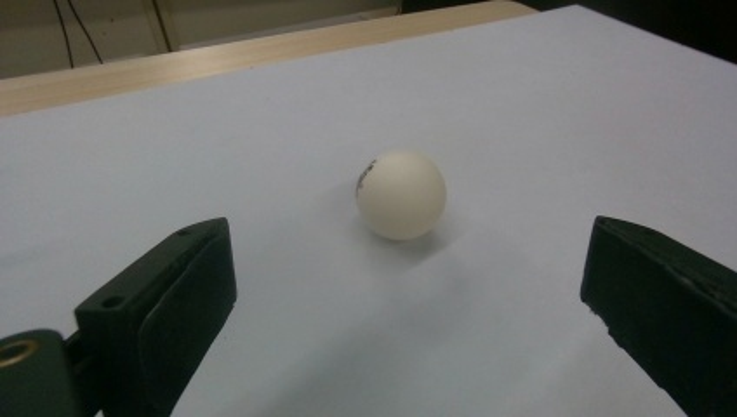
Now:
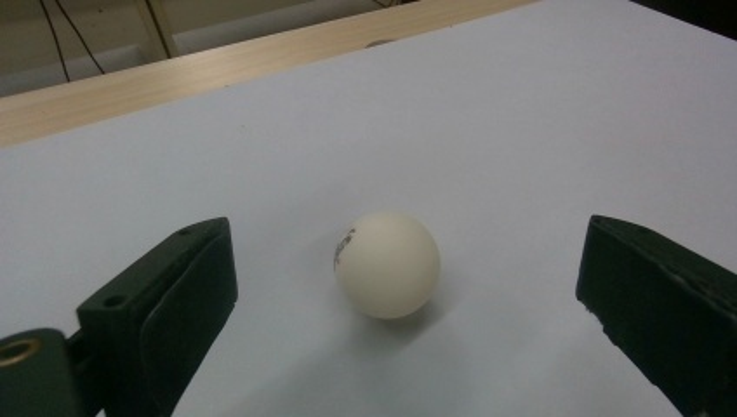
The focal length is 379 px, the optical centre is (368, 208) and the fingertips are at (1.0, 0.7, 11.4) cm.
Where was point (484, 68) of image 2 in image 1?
[480, 66]
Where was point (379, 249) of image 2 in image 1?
[399, 177]
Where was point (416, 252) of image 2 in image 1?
[428, 184]
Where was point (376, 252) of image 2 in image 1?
[395, 179]
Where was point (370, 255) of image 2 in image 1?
[390, 181]
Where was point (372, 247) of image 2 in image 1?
[393, 175]
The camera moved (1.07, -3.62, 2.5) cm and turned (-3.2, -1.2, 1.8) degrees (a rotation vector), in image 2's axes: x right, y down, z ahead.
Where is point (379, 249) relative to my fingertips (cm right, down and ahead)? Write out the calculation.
Same point in image 1: (399, 177)
Lens distortion: small
With the camera's turn undone = (399, 177) rotated by (3.2, 1.2, -1.8) degrees = (406, 154)
Shift in y = 154 - 249 = -95 px
Pixels from centre = 154 - 208 = -54 px
Depth = (focal length × move down - pixels from centre × move ahead) / shift = (379 × (-3.62) - (-54) × 2.5) / (-95) = (-1371.98 - (-135)) / (-95) = -1236.98 / (-95) = 13.0 cm
Right of the camera = (x - centre x) × depth / focal length = (379 - 368) × 13.0 / 379 = 0.4 cm
Down from the camera = (y - centre y) × depth / focal length = (249 - 208) × 13.0 / 379 = 1.4 cm
Offset = (right, down, depth) - fingertips = (0.4, 1.4, 13.0) - (1.0, 0.7, 11.4) = (-0.6, 0.7, 1.6) cm
Is that point where the fingertips would close? maybe
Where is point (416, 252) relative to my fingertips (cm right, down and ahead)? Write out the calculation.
Same point in image 1: (428, 184)
Lens distortion: small
With the camera's turn undone = (428, 184) rotated by (3.2, 1.2, -1.8) degrees = (435, 161)
Shift in y = 161 - 252 = -91 px
Pixels from centre = 161 - 208 = -47 px
Depth = (focal length × move down - pixels from centre × move ahead) / shift = (379 × (-3.62) - (-47) × 2.5) / (-91) = (-1371.98 - (-117.5)) / (-91) = -1254.48 / (-91) = 13.8 cm
Right of the camera = (x - centre x) × depth / focal length = (416 - 368) × 13.8 / 379 = 1.7 cm
Down from the camera = (y - centre y) × depth / focal length = (252 - 208) × 13.8 / 379 = 1.6 cm
Offset = (right, down, depth) - fingertips = (1.7, 1.6, 13.8) - (1.0, 0.7, 11.4) = (0.7, 0.9, 2.4) cm
Is that point where the fingertips would close? no
